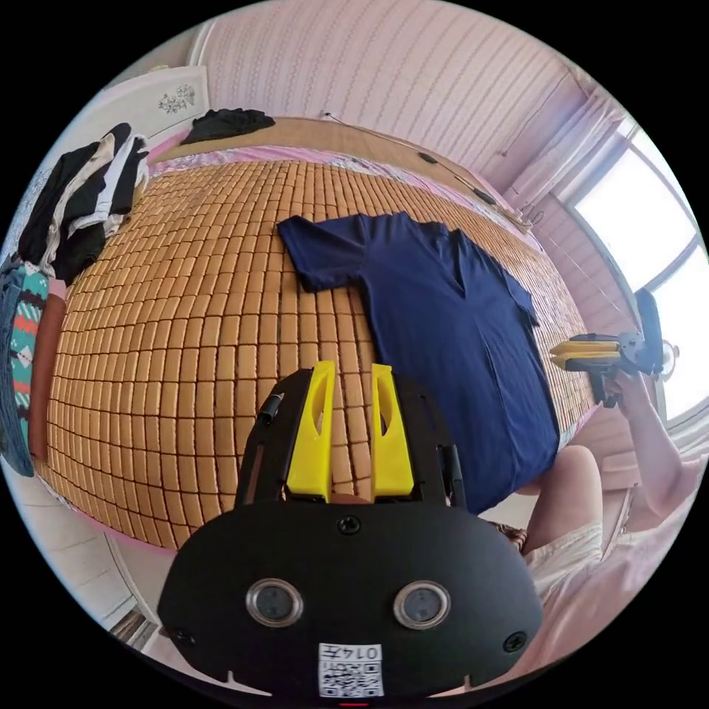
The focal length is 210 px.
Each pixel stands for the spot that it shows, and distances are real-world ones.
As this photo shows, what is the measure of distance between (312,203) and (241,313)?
0.997 ft

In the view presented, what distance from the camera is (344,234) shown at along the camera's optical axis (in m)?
0.334

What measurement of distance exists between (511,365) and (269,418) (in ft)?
1.478

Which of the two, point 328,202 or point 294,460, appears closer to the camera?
point 294,460

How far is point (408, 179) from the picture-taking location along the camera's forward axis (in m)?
0.577

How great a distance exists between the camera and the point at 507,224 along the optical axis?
78.5 cm

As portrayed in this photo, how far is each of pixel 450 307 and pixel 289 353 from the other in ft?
0.954

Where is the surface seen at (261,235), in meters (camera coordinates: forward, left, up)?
(0.289, 0.163, 0.214)

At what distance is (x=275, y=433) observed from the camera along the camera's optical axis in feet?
0.250

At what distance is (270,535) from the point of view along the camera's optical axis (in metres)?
0.041

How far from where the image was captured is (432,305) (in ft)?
1.117

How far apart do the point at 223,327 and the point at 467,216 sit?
2.811 feet

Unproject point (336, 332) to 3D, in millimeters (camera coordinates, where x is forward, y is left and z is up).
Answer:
(266, 28, 39)

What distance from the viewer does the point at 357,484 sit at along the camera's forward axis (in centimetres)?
20.9

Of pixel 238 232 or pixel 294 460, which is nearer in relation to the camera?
pixel 294 460

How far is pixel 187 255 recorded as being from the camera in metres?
0.242

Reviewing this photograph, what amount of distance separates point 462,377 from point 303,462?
30.1cm

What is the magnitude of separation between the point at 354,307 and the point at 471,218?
71.2 centimetres

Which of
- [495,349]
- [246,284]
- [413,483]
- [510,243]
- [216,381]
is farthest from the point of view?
[510,243]

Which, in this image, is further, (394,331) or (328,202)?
(328,202)

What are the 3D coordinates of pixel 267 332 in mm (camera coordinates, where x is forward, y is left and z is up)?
(238, 110, 37)

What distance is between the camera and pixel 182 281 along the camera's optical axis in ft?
0.749

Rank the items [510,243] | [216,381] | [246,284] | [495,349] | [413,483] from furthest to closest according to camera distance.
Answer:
[510,243]
[495,349]
[246,284]
[216,381]
[413,483]
